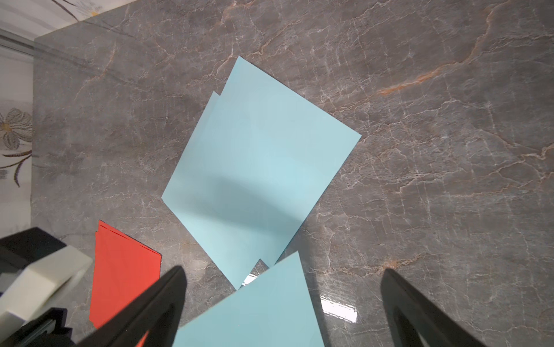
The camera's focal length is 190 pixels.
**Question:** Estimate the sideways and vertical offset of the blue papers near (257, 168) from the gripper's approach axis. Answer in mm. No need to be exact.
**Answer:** left: 32 mm, down: 26 mm

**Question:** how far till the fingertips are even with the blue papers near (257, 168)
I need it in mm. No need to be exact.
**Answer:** 169 mm

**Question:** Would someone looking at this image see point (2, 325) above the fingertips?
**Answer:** no

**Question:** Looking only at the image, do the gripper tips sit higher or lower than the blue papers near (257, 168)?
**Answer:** lower

